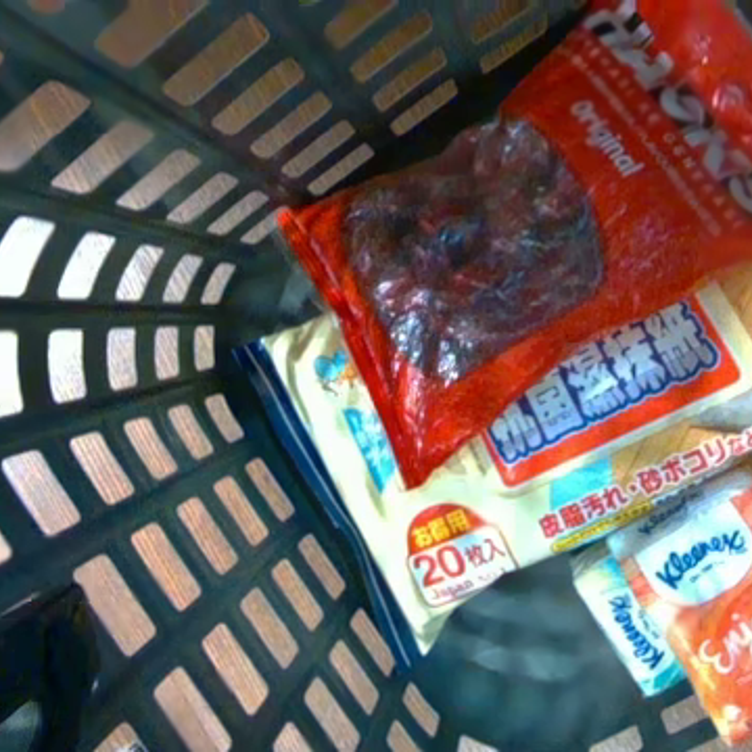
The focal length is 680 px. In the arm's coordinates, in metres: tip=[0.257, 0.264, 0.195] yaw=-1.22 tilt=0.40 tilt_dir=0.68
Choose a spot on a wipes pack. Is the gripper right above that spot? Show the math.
Wipes pack: pixel (642, 452)
Going straight down, the gripper lands at: (486, 442)
Gap right in the image ~ 0.051 m
Gap up in the image ~ 0.000 m
Image right, in the arm's axes = (cos(yaw), sin(yaw)) = (cos(-1.22), sin(-1.22)) = (0.344, -0.939)
Image up, in the arm's axes = (-sin(yaw), cos(yaw)) = (0.939, 0.344)
Move = gap right * image right + gap up * image up = 0.051 * (0.344, -0.939) + 0.000 * (0.939, 0.344) = (0.018, -0.048) m
Goal = tip + move = (0.257, 0.264) + (0.018, -0.048) = (0.275, 0.216) m
Length of the move = sqrt(0.018**2 + (-0.048)**2) = 0.051 m
Lined up (within 0.02 m)? 0.051 >= 0.02, so no
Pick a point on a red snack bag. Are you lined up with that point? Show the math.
Red snack bag: pixel (569, 230)
Going straight down, the gripper lands at: (486, 442)
Gap right in the image ~ 0.025 m
Gap up in the image ~ 0.069 m
Image right, in the arm's axes = (cos(yaw), sin(yaw)) = (cos(-1.22), sin(-1.22)) = (0.344, -0.939)
Image up, in the arm's axes = (-sin(yaw), cos(yaw)) = (0.939, 0.344)
Move = gap right * image right + gap up * image up = 0.025 * (0.344, -0.939) + 0.069 * (0.939, 0.344) = (0.073, 0.000) m
Goal = tip + move = (0.257, 0.264) + (0.073, 0.000) = (0.330, 0.264) m
Length of the move = sqrt(0.073**2 + 0.000**2) = 0.073 m
Lined up (within 0.02 m)? 0.073 >= 0.02, so no
